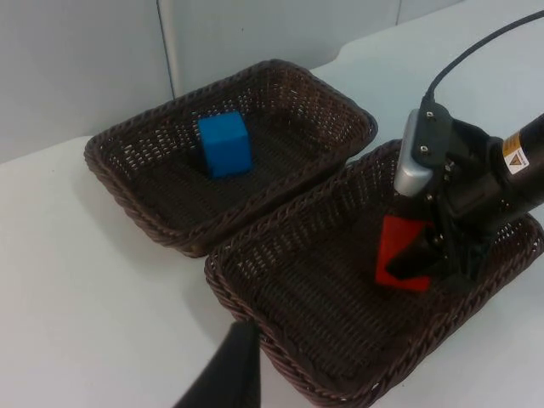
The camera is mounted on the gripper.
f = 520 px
Can you tell how far the surface at (x=68, y=26) is from the camera? -> 577 mm.
Determine whether the red cube is located at a distance greater than 240 mm from the camera. (Y/N) -> Y.
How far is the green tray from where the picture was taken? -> Not found.
The surface at (x=314, y=235) is how far from the surface at (x=14, y=29)? -> 380 mm.
